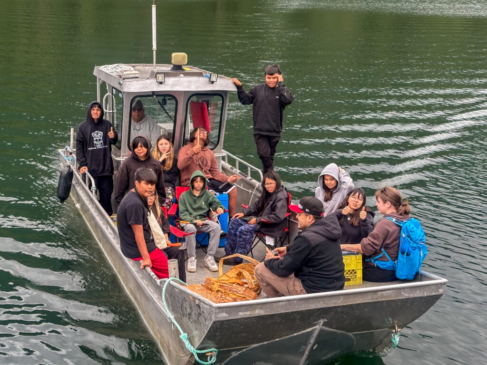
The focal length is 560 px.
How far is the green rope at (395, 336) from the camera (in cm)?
723.8
